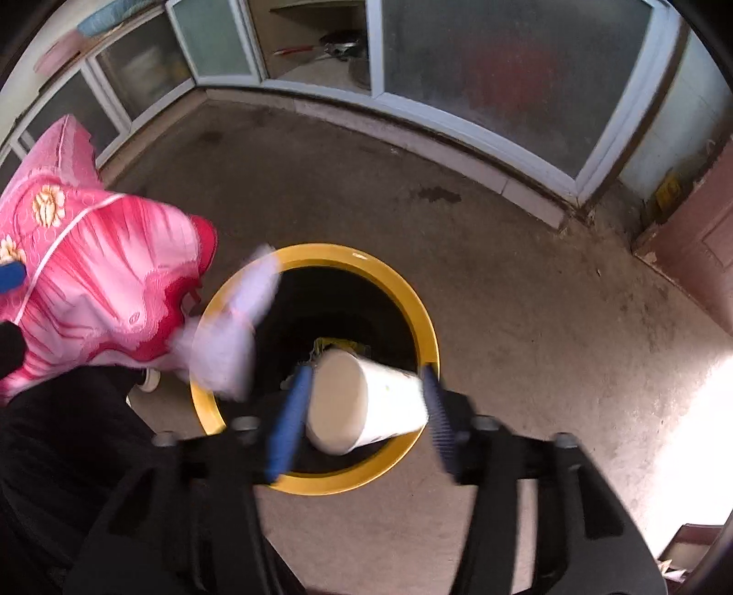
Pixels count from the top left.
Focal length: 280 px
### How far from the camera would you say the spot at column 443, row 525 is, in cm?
40.3 cm

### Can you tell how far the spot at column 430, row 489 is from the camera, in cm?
43.8 cm

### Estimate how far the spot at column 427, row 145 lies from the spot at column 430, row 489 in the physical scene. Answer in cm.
84.1 cm

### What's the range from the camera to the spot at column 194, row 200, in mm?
756 mm

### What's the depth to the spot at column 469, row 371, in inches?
20.5 in

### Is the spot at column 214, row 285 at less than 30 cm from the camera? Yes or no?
no

